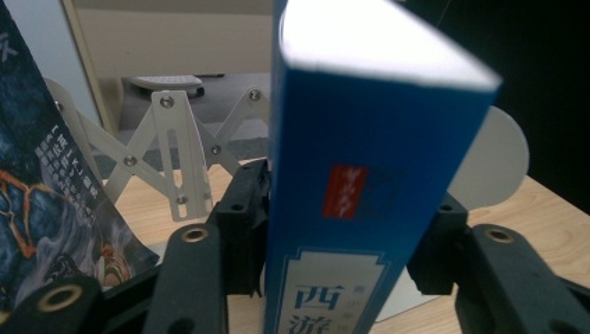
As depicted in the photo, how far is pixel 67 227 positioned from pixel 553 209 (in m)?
0.534

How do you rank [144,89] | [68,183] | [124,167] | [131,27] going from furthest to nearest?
[144,89] → [131,27] → [124,167] → [68,183]

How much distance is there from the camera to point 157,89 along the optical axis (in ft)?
5.868

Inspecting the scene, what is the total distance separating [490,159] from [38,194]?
288 millimetres

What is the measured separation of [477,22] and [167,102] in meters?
1.356

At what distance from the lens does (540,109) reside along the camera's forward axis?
1.010 meters

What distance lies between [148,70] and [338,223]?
1453 millimetres

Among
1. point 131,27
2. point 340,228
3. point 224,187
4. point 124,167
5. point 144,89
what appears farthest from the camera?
point 144,89

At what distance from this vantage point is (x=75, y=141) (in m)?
0.208

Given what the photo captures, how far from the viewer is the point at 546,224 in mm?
380

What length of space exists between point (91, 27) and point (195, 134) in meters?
1.226

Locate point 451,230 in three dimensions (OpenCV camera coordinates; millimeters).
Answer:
(39, 16, 75)

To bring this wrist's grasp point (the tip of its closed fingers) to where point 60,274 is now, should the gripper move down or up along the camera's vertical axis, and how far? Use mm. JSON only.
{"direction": "down", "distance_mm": 50}

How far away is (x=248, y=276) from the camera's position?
0.077 m

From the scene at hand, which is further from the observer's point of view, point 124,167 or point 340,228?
point 124,167

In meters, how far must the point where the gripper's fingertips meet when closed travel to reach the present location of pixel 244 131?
1.542

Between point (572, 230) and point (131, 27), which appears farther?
point (131, 27)

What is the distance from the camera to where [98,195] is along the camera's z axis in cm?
21.4

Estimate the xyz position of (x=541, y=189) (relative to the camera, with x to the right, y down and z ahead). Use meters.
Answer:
(0.362, 0.033, 0.440)

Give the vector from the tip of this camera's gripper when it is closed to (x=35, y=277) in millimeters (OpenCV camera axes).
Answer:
(-133, 45, 29)

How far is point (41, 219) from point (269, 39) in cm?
137.6

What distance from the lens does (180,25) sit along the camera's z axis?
1.228 metres

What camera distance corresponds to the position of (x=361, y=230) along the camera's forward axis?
0.208 ft

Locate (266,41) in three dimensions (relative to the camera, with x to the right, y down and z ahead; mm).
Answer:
(-134, -581, 1387)

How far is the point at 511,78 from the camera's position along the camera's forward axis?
1101mm

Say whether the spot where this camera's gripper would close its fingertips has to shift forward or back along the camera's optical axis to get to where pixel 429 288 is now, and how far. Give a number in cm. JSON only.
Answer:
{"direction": "back", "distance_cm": 3.3}
